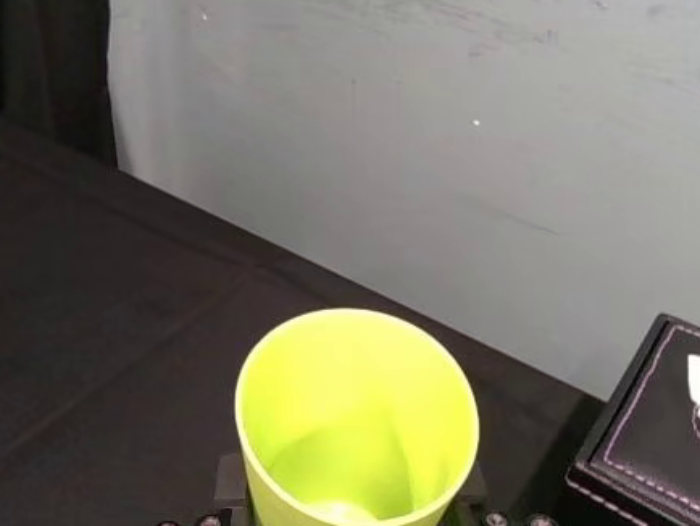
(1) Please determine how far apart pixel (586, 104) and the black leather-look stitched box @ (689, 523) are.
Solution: 436 mm
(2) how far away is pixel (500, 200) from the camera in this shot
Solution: 685 mm
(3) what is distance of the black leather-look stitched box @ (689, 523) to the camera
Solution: 237 mm
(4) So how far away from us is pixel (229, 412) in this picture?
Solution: 380 mm
